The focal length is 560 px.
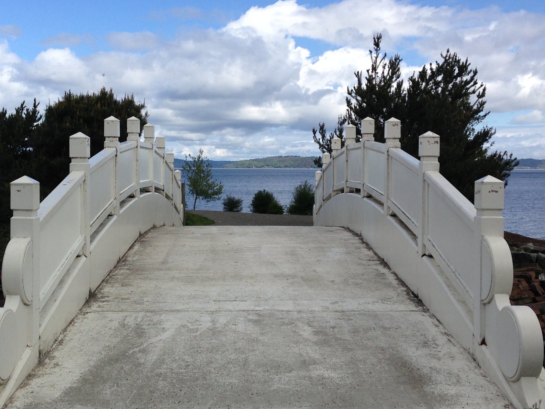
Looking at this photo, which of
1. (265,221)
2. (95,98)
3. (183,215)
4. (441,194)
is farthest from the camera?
(265,221)

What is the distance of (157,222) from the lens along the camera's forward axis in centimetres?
1193

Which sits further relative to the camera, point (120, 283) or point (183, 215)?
point (183, 215)

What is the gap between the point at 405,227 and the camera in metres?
7.87

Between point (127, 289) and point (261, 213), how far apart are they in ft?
72.8

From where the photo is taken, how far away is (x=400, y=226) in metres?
7.84

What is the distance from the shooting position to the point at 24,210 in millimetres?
4917

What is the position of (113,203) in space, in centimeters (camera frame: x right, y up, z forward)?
(-235, 1, 815)

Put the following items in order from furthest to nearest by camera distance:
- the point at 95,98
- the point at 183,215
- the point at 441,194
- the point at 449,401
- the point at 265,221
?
the point at 265,221 > the point at 183,215 > the point at 95,98 > the point at 441,194 > the point at 449,401

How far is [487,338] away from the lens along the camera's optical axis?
514 centimetres

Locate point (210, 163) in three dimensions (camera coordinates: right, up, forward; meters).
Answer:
(-4.57, 3.07, 41.05)

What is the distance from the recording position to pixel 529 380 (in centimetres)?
453

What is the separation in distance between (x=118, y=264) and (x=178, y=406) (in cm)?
408

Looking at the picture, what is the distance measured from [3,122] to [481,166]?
16.6m

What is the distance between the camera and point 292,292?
697 centimetres

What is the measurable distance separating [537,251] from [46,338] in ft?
37.9

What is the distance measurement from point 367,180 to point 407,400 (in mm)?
5751

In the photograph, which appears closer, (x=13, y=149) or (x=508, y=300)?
(x=508, y=300)

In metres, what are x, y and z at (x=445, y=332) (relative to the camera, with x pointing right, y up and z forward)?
(1.79, -1.32, 5.93)

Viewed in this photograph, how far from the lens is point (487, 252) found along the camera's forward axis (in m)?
5.11

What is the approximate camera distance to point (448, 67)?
76.1ft

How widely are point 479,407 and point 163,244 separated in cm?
608
